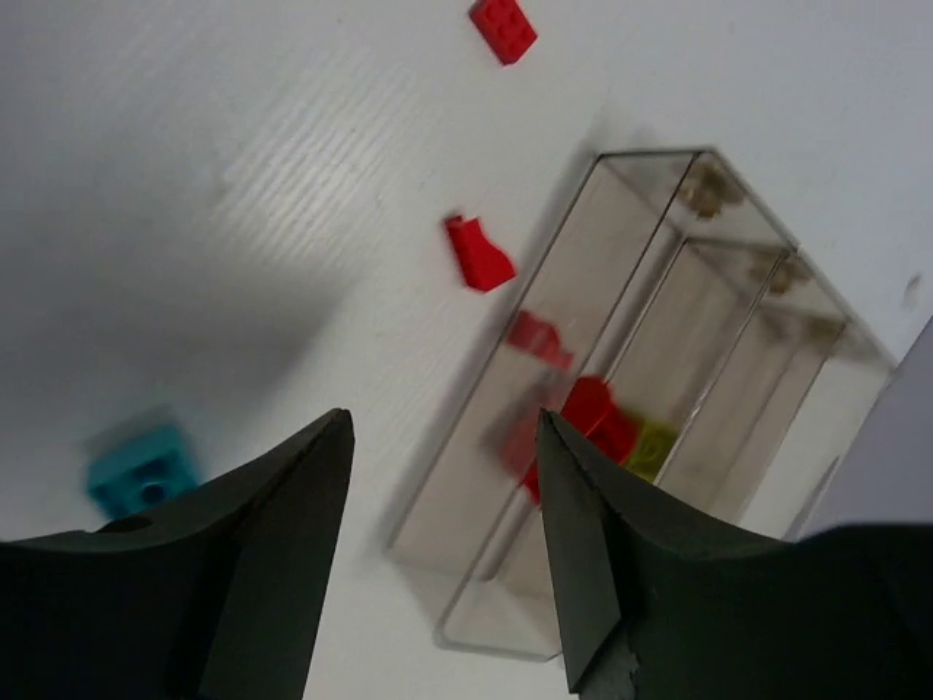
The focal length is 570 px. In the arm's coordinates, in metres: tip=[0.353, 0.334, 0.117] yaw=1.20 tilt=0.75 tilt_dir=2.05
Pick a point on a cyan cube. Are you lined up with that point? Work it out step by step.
Cyan cube: at (140, 474)
Where the gripper would land if lowered vertically: (319, 325)
Offset right in the picture ≈ -0.072 m
Offset up in the picture ≈ -0.039 m
Picture right, in the arm's axes = (cos(yaw), sin(yaw)) = (cos(1.20), sin(1.20)) = (0.362, 0.932)
Picture up, in the arm's axes = (-sin(yaw), cos(yaw)) = (-0.932, 0.362)
Move = offset right × picture right + offset up × picture up = -0.072 × (0.362, 0.932) + (-0.039) × (-0.932, 0.362) = (0.010, -0.081) m
New position = tip + move = (0.353, 0.334) + (0.010, -0.081) = (0.363, 0.253) m
Length of the move = √(0.010² + (-0.081)²) = 0.082 m
Lined up (within 0.02 m)? 0.082 ≥ 0.02, so no
